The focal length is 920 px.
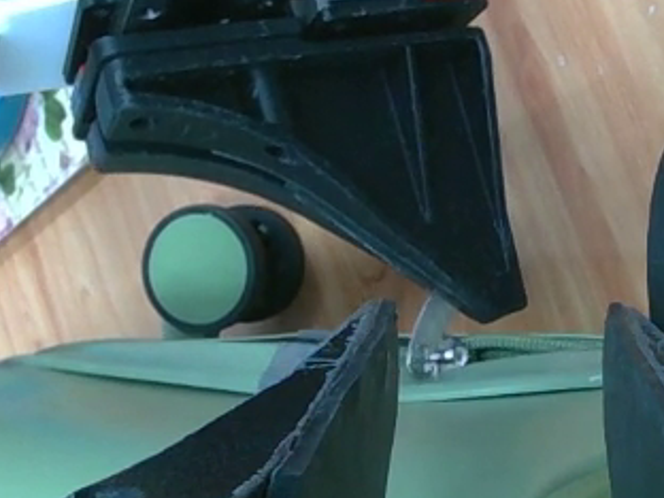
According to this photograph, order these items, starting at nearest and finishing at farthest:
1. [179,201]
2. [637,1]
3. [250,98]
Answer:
[250,98] < [637,1] < [179,201]

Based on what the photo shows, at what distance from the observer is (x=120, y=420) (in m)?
0.27

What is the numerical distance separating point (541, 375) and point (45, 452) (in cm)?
13.1

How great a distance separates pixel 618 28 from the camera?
328 mm

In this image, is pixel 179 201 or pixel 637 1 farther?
pixel 179 201

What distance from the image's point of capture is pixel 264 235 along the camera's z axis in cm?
42.0

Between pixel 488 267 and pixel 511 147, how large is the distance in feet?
0.41

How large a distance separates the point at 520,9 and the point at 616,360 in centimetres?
24.8

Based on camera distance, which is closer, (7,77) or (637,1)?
(7,77)

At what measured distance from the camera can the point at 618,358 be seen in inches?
5.12

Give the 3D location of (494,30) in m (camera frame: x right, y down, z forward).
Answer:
(0.065, -0.087, 0.360)

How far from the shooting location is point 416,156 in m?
0.24

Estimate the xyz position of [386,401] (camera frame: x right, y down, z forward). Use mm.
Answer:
(8, 22, 135)

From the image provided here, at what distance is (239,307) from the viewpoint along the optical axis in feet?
1.35

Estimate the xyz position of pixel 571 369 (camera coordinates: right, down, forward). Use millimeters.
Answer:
(57, 29, 213)

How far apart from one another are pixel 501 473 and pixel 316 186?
0.304 feet

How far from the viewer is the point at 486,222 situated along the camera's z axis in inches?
9.73

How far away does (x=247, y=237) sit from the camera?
1.340ft

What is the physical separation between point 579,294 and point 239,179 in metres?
0.16

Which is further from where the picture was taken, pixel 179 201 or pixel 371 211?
pixel 179 201

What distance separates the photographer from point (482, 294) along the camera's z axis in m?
0.25

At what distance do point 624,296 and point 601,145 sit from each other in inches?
2.29

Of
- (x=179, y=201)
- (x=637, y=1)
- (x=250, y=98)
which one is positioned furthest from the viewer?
(x=179, y=201)
